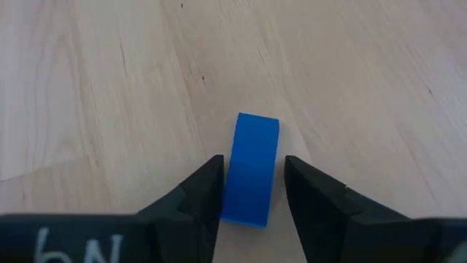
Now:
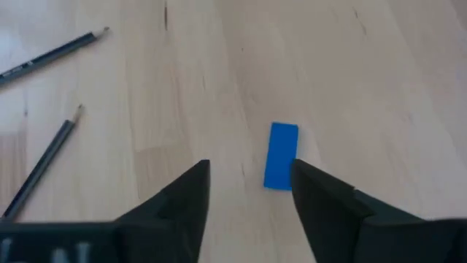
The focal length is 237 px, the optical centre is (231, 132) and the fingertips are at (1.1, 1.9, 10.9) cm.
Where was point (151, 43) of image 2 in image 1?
out of view
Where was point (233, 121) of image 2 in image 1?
[173, 114]
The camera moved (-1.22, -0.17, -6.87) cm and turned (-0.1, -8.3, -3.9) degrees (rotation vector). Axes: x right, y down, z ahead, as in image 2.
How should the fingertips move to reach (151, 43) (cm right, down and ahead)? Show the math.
Match in image 1: out of view, so can't triangulate
Estimated depth ≈ 21.4 cm
Right of the camera = (x − centre x) × depth / focal length = (151 − 231) × 21.4 / 237 = -7.2 cm
Down from the camera = (y − centre y) × depth / focal length = (43 − 132) × 21.4 / 237 = -8.0 cm
From the fingertips = (right, down, depth) − fingertips = (-7.2, -8.0, 21.4) − (1.1, 1.9, 10.9) = (-8.3, -9.9, 10.5) cm
Between the fingers? no
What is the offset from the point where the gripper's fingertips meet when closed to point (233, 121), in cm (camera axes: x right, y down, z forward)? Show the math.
Match in image 1: (173, 114)
Lens distortion: small
Without the rotation = (173, 114) rotated by (0.1, 8.3, 3.9) degrees = (210, 111)
Parallax in x = 210 − 233 = -23 px
Pixels from centre = 210 − 231 = -21 px
Depth = (focal length × move right − pixels from centre × move ahead) / parallax = (237 × (-1.22) − (-21) × (-6.87)) / (-23) = (-289.14 − 144.27) / (-23) = -433.41 / (-23) = 18.8 cm
Right of the camera = (x − centre x) × depth / focal length = (233 − 231) × 18.8 / 237 = 0.2 cm
Down from the camera = (y − centre y) × depth / focal length = (121 − 132) × 18.8 / 237 = -0.9 cm
From the fingertips = (right, down, depth) − fingertips = (0.2, -0.9, 18.8) − (1.1, 1.9, 10.9) = (-0.9, -2.8, 7.9) cm
Between the fingers? no
